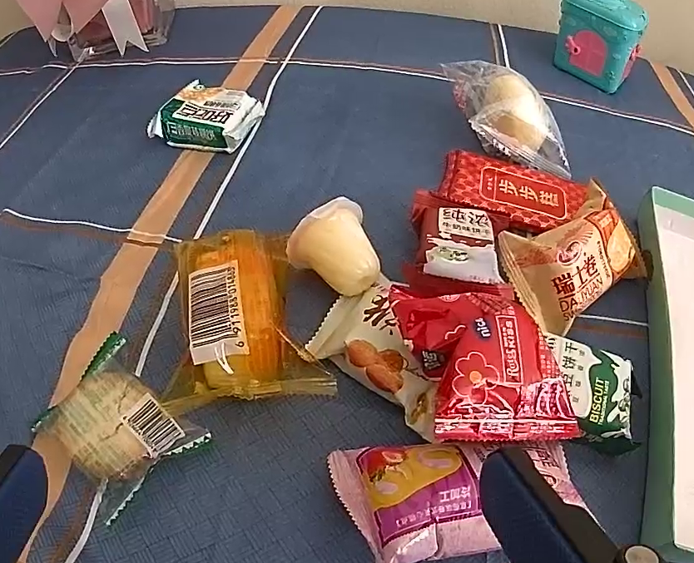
> Give the depth of the spot at pixel (12, 288) relative to the camera.
27.1 cm
> So is the spot at pixel (12, 470) further from the camera than 15 cm, would you say?
Nope
> Which one is farther, camera-wise: the spot at pixel (181, 106) or the spot at pixel (562, 283)?
The spot at pixel (181, 106)
> What's the camera's distance to the spot at pixel (643, 520)?
19.6 cm
